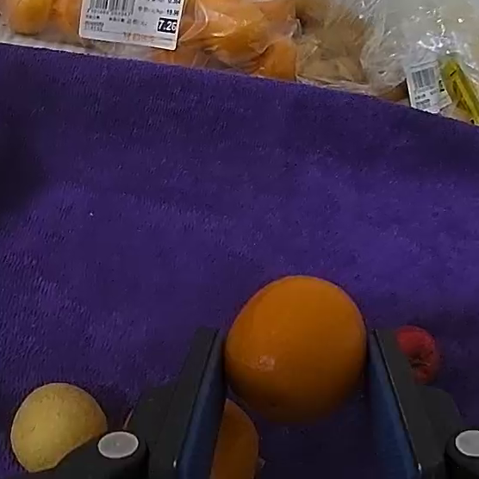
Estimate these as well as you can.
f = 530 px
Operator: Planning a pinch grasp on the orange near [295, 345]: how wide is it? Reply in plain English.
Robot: Measured across, the orange near [295, 345] comes to 29 mm.
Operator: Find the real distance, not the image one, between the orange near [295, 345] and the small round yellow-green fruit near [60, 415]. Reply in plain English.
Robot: The actual distance between the orange near [295, 345] and the small round yellow-green fruit near [60, 415] is close to 59 mm.
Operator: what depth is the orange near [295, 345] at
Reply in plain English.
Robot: In camera coordinates, the orange near [295, 345] has a depth of 104 mm.
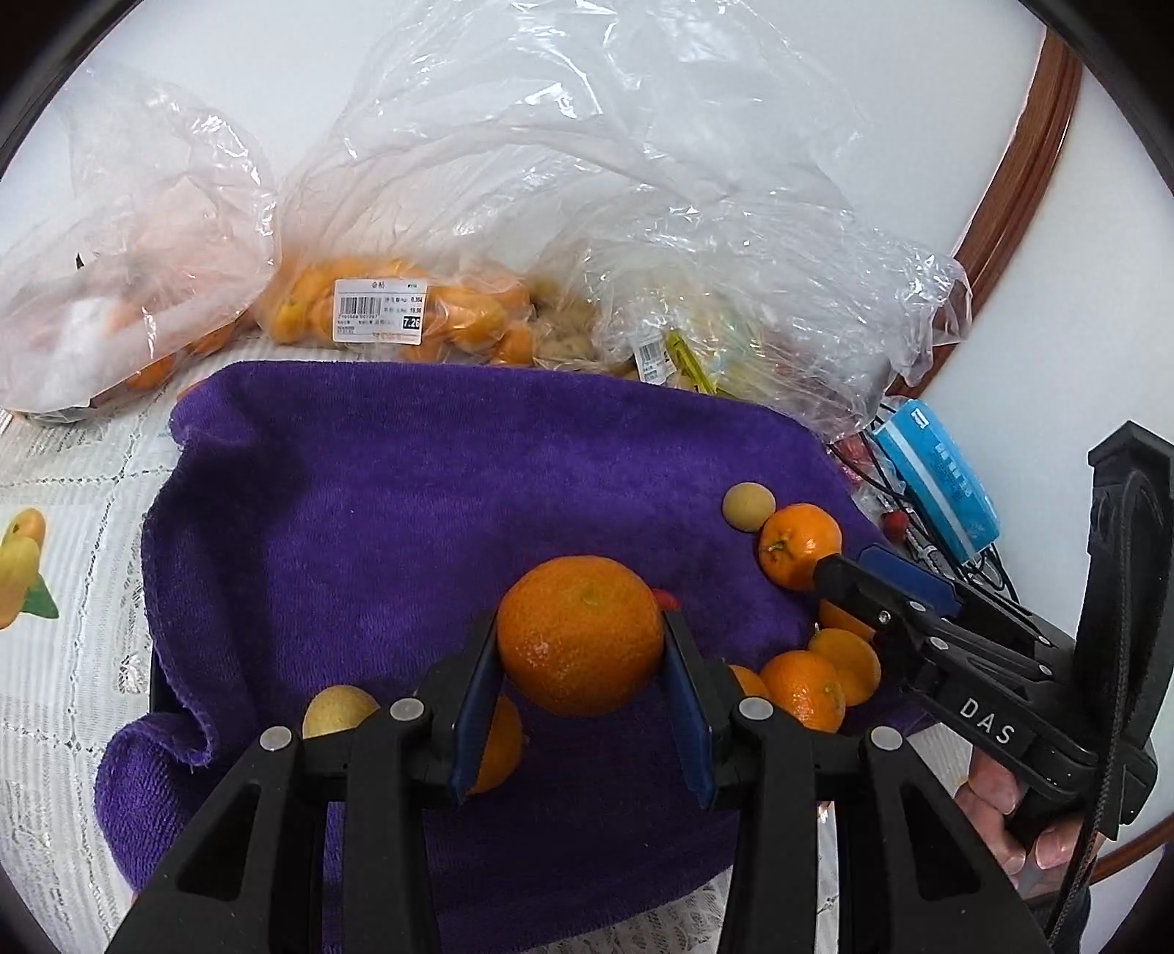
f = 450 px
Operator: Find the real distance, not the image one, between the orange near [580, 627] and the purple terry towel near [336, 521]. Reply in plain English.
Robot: The actual distance between the orange near [580, 627] and the purple terry towel near [336, 521] is close to 112 mm.
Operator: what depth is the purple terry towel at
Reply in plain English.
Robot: In camera coordinates, the purple terry towel has a depth of 155 mm.
